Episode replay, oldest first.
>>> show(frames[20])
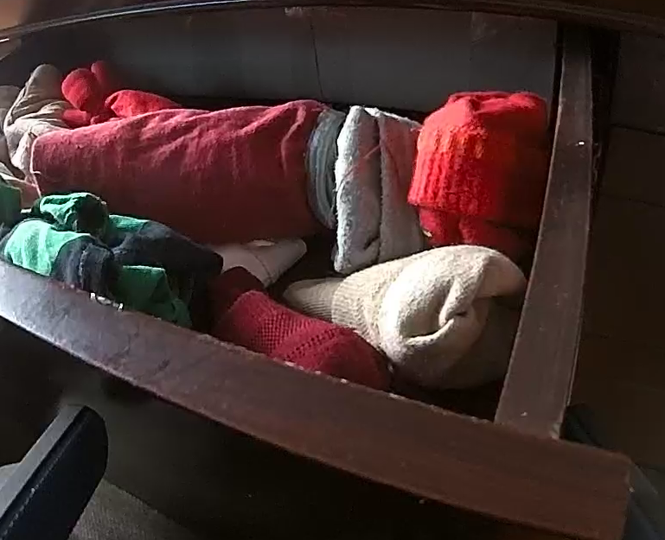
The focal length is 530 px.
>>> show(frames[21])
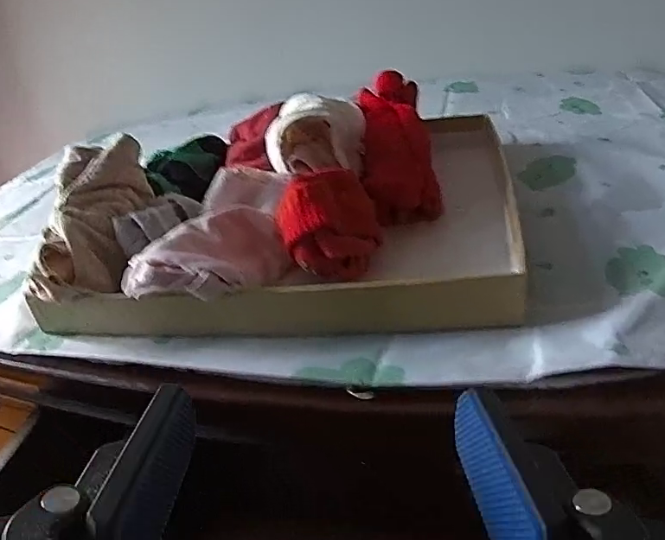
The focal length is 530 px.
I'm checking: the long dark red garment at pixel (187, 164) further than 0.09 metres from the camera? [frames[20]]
yes
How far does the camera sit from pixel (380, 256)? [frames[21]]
It's roughly 0.334 metres from the lens.
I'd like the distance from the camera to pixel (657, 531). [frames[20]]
Close to 0.067 metres.
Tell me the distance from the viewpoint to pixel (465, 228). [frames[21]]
Its depth is about 0.343 metres.
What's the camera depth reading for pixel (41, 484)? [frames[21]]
Maybe 0.361 metres.
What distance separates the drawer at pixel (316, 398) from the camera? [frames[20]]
0.088 metres from the camera.
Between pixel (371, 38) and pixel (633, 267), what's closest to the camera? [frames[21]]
Pixel (633, 267) is nearer the lens.
